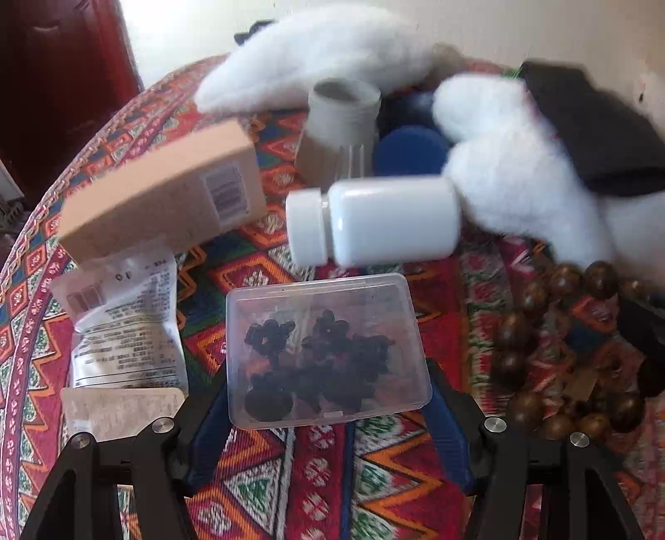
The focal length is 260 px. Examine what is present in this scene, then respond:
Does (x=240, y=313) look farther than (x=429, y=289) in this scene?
No

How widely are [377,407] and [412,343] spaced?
0.088 ft

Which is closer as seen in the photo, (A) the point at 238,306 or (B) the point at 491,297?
(A) the point at 238,306

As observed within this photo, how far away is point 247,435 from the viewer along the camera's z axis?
119mm

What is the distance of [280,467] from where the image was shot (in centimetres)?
10.9

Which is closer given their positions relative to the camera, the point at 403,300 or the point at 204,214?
the point at 403,300

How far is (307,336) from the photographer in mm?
88

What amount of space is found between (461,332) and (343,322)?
10.3cm

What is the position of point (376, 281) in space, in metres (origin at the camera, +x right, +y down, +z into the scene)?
(0.017, 0.002, 0.099)

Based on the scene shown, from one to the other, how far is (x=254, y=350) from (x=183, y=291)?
4.53 inches

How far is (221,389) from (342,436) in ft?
0.256

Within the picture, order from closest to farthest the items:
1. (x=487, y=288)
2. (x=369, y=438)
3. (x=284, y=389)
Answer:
1. (x=284, y=389)
2. (x=369, y=438)
3. (x=487, y=288)

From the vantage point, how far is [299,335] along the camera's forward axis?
88mm

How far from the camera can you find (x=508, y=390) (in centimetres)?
12.7

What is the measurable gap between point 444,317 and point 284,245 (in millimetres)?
123

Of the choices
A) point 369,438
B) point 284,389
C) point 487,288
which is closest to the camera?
point 284,389

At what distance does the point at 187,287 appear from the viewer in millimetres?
166

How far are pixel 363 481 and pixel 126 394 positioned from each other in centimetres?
15.8

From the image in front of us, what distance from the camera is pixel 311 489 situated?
102mm

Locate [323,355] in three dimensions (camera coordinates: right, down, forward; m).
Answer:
(-0.003, 0.027, 0.086)

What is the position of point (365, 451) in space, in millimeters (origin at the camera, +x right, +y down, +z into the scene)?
(17, 95, 115)

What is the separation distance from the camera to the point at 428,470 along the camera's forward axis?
10.6 cm

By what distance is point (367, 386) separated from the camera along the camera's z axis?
8.2 centimetres
